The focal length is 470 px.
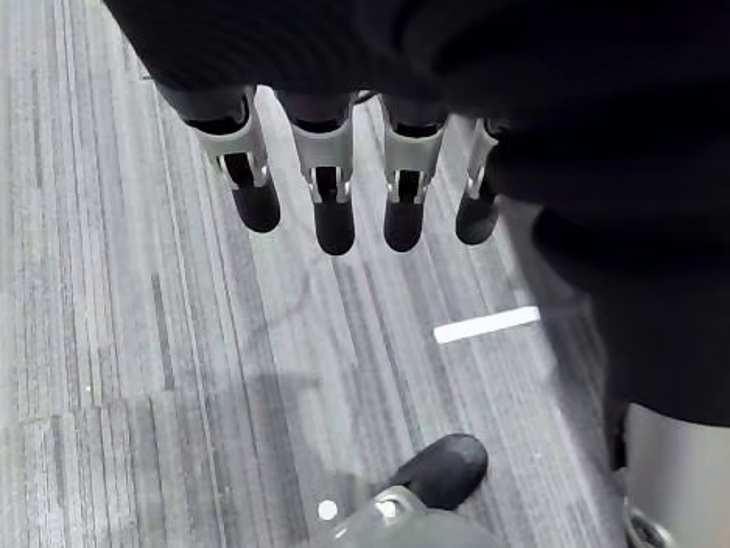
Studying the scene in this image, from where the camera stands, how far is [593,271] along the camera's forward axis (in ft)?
0.216

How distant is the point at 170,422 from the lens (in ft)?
1.842

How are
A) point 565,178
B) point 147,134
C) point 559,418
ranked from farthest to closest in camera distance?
1. point 147,134
2. point 559,418
3. point 565,178

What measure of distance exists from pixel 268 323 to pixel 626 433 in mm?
546

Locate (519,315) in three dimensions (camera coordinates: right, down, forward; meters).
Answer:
(0.194, 0.052, 0.572)

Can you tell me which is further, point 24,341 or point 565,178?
point 24,341

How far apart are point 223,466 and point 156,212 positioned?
1.113 ft

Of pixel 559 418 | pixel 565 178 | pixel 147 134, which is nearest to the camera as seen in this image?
pixel 565 178

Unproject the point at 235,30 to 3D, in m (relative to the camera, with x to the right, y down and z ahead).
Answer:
(-0.018, -0.035, 0.075)

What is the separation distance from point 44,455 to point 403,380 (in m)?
0.405

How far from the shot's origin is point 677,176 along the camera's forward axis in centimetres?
5.0

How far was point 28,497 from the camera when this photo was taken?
54.3 cm

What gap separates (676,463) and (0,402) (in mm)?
701

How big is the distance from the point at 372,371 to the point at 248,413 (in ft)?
0.493

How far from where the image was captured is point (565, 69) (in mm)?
52

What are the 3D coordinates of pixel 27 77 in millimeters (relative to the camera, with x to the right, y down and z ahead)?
(-479, -279, 765)

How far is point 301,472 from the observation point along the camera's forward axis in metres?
0.526

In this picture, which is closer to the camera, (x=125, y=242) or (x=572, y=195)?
(x=572, y=195)

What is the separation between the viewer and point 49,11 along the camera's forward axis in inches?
31.96

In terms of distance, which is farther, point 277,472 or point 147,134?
point 147,134

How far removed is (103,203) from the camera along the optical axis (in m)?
0.676

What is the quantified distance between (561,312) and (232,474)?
43.1cm

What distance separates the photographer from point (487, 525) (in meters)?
0.486
